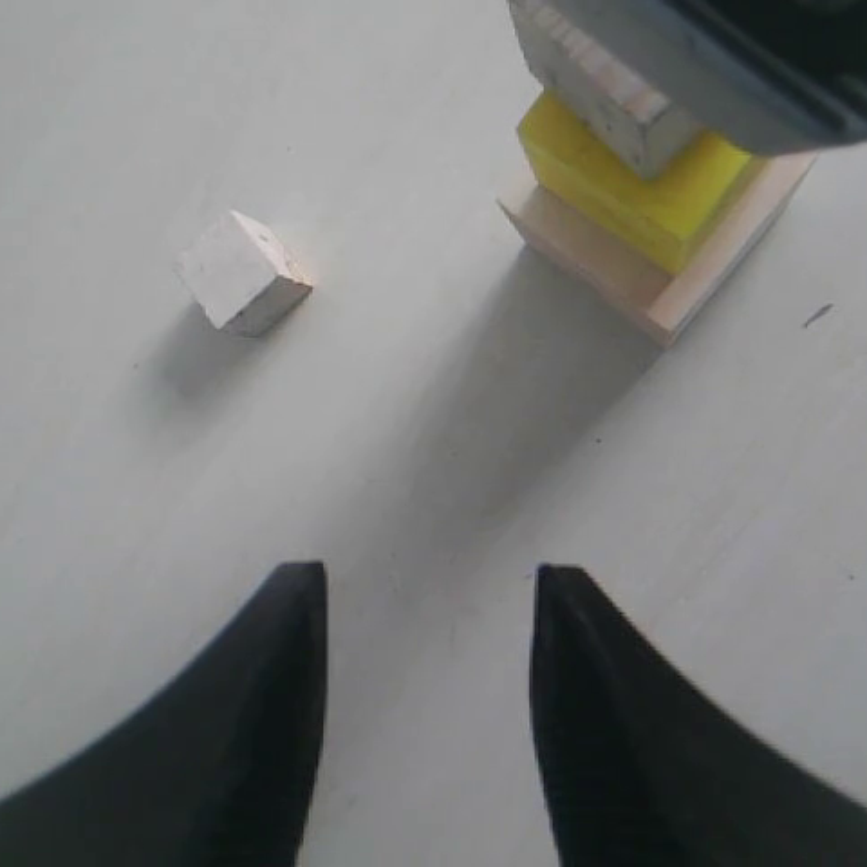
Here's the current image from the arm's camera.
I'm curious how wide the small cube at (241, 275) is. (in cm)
I'd estimate 4.8 cm.
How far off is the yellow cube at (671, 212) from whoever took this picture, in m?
Roughly 0.251 m from the viewpoint.
